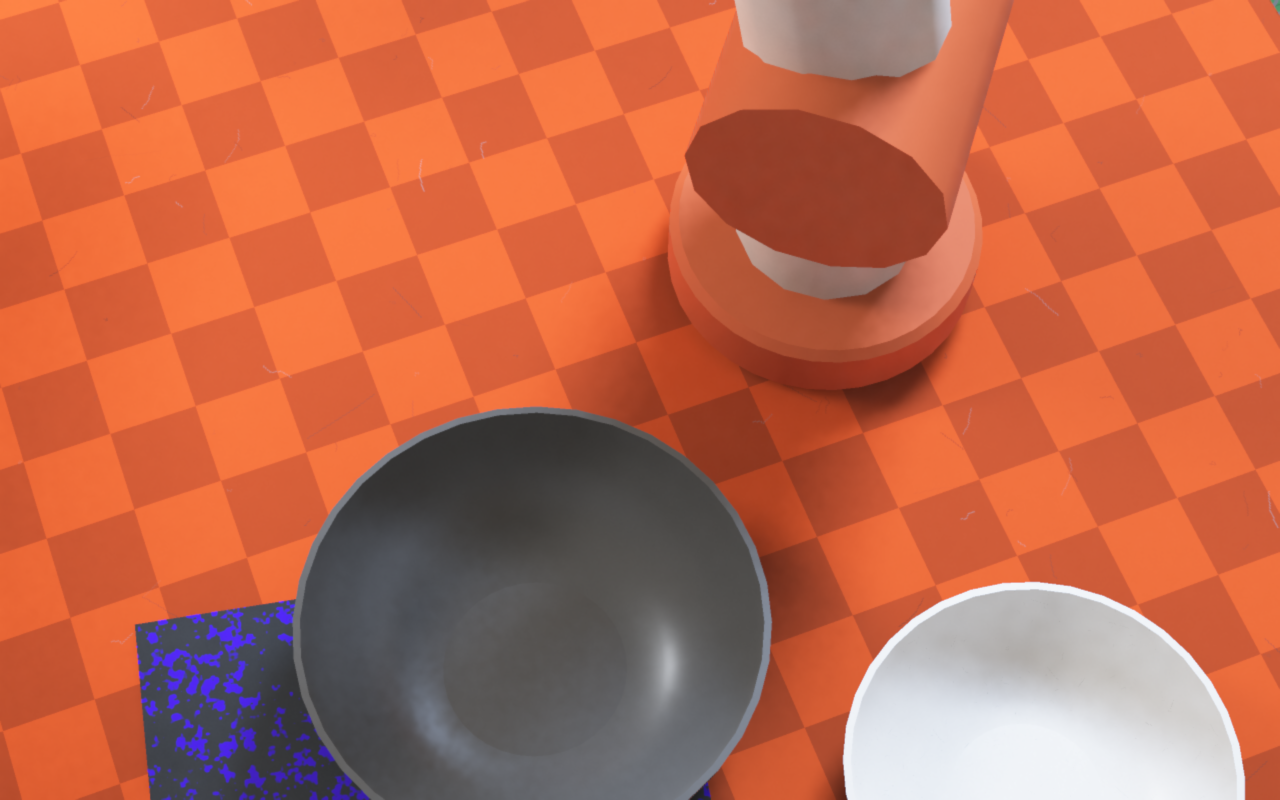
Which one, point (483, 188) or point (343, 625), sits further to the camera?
point (483, 188)

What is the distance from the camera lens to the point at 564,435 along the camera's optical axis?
3.273ft

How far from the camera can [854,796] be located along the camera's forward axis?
0.931m

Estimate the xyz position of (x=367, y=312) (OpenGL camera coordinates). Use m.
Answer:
(-0.126, 0.040, -1.075)

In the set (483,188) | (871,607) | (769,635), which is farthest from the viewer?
(483,188)

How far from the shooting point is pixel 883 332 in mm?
1036

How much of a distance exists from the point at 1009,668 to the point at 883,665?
0.215ft

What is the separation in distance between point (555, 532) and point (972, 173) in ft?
0.905

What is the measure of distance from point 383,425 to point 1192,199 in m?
0.399

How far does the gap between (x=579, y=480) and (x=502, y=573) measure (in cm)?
5.3

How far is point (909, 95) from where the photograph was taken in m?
0.900

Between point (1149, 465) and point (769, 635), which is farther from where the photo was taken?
point (1149, 465)

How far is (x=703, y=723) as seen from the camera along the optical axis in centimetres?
96.5

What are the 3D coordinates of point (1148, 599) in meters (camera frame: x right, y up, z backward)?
(0.222, -0.087, -1.019)

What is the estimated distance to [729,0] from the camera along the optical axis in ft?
3.800

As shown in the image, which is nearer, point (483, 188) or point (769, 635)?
point (769, 635)

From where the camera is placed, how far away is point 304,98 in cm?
112.7

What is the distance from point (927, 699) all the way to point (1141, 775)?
94 millimetres

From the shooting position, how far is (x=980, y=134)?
112.6 cm

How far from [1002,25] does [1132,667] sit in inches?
10.77

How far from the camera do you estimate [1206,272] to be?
1.094 metres

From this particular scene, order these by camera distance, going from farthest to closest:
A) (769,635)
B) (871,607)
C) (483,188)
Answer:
(483,188) → (871,607) → (769,635)

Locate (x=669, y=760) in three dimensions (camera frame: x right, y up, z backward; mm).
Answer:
(12, -149, -961)
